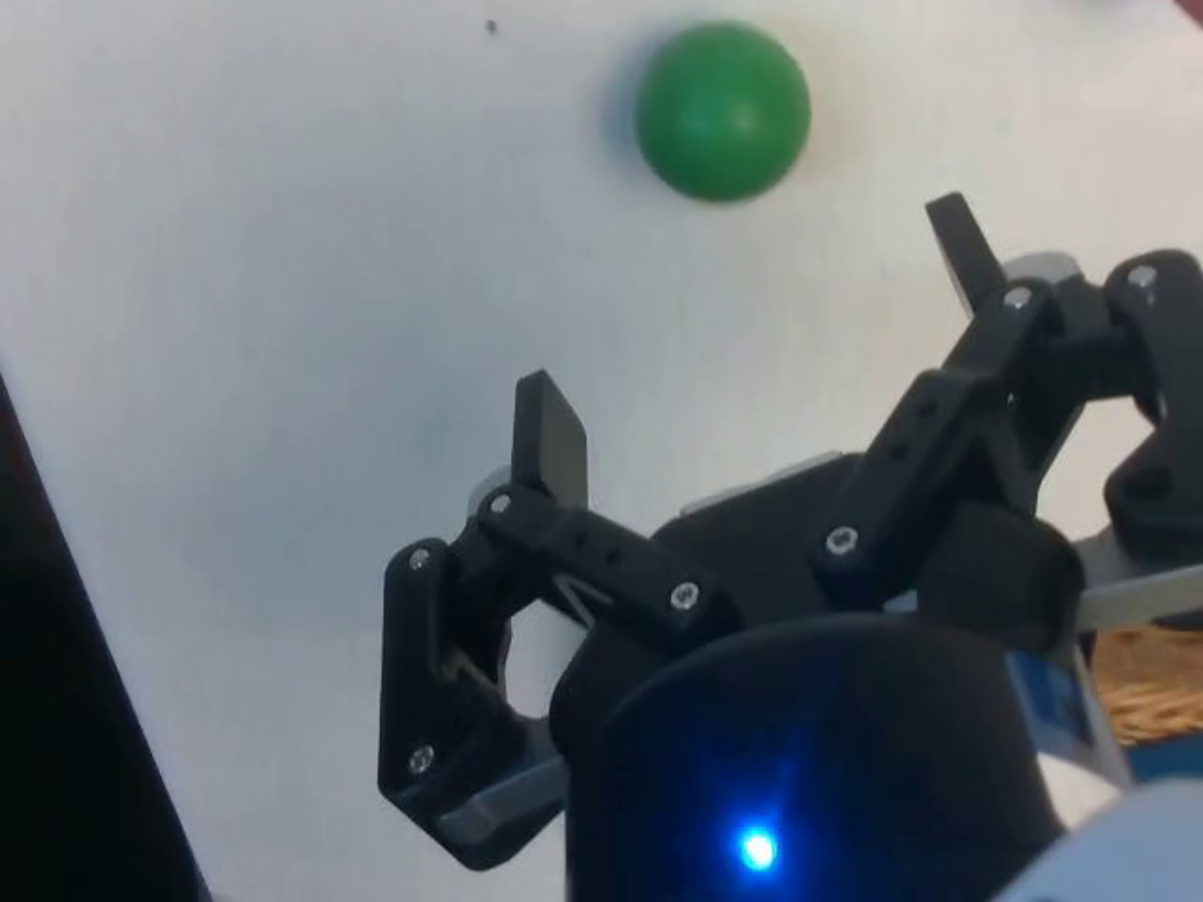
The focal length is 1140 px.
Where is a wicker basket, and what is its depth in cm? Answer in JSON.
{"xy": [1147, 668], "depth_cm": 36.5}
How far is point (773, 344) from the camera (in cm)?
35.8
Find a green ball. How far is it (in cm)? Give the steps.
Position in the image: (724, 98)
Edges: (638, 111), (809, 111)
Span in the image = 809 - 638 = 171 px
True span: about 4.2 cm
Depth = focal length * true span / span in the image = 1140 * 4.2 / 171 = 28.0 cm
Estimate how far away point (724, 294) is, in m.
0.348
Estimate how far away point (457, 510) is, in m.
0.409
